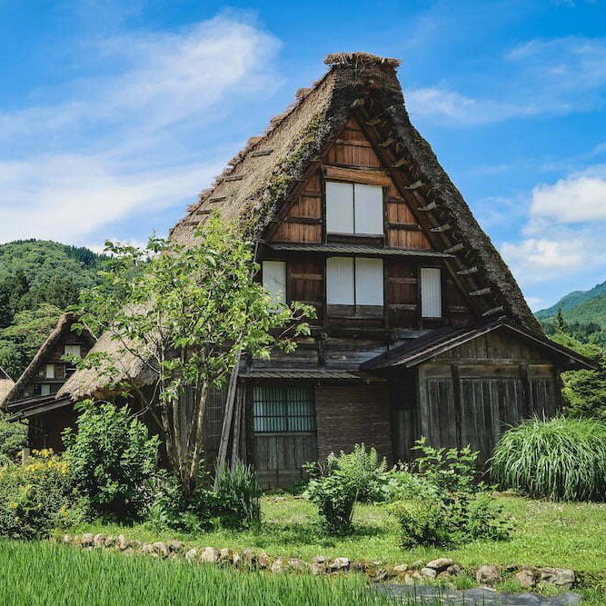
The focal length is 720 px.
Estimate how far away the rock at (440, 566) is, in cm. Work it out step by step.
Edge pixels: (427, 567), (453, 560)
True size ≈ 25.9 cm
Apparent size = √((453 − 427)² + (567 − 560)²) = 27 px
Distance = focal length × true size ÷ apparent size = 720 × 25.9 ÷ 27 = 690.7 cm
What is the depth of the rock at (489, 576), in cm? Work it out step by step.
Edge pixels: (474, 575), (501, 575)
True size ≈ 23.7 cm
Apparent size = 501 − 474 = 27 px
Distance = focal length × true size ÷ apparent size = 720 × 23.7 ÷ 27 = 632.0 cm
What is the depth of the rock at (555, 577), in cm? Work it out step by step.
Edge pixels: (539, 575), (576, 579)
True size ≈ 31.8 cm
Apparent size = √((576 − 539)² + (579 − 575)²) = 37 px
Distance = focal length × true size ÷ apparent size = 720 × 31.8 ÷ 37 = 618.8 cm
